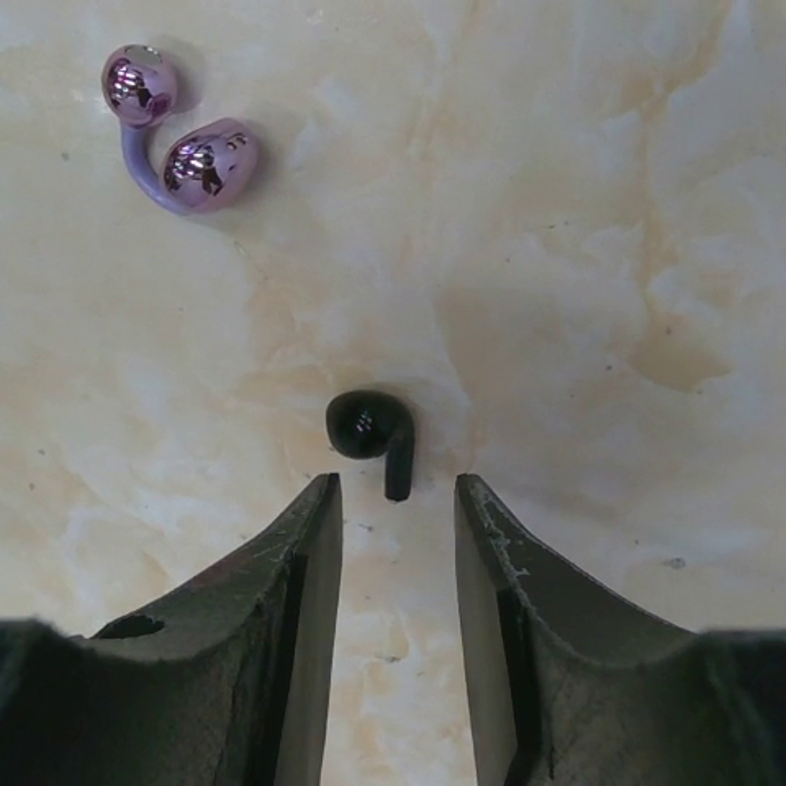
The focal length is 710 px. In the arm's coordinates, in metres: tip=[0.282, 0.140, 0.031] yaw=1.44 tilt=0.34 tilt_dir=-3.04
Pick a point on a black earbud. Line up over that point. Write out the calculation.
Black earbud: at (372, 429)
Spot straight below the gripper: (403, 458)
Offset right in the picture: about -0.006 m
Offset up in the picture: about 0.009 m
Picture right, in the arm's axes = (cos(yaw), sin(yaw)) = (cos(1.44), sin(1.44)) = (0.130, 0.991)
Picture up, in the arm's axes = (-sin(yaw), cos(yaw)) = (-0.991, 0.130)
Move = offset right * picture right + offset up * picture up = -0.006 * (0.130, 0.991) + 0.009 * (-0.991, 0.130) = (-0.010, -0.005) m
New position = tip + move = (0.282, 0.140) + (-0.010, -0.005) = (0.272, 0.135) m
Length of the move = sqrt((-0.010)^2 + (-0.005)^2) = 0.011 m
Lined up already (within 0.02 m)? 0.011 < 0.02, so yes
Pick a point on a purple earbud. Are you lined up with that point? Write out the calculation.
Purple earbud: at (210, 167)
Spot straight below the gripper: (403, 458)
Offset right in the picture: about -0.033 m
Offset up in the picture: about 0.065 m
Picture right, in the arm's axes = (cos(yaw), sin(yaw)) = (cos(1.44), sin(1.44)) = (0.130, 0.991)
Picture up, in the arm's axes = (-sin(yaw), cos(yaw)) = (-0.991, 0.130)
Move = offset right * picture right + offset up * picture up = -0.033 * (0.130, 0.991) + 0.065 * (-0.991, 0.130) = (-0.069, -0.024) m
New position = tip + move = (0.282, 0.140) + (-0.069, -0.024) = (0.213, 0.116) m
Length of the move = sqrt((-0.069)^2 + (-0.024)^2) = 0.073 m
Lined up (within 0.02 m)? 0.073 >= 0.02, so no
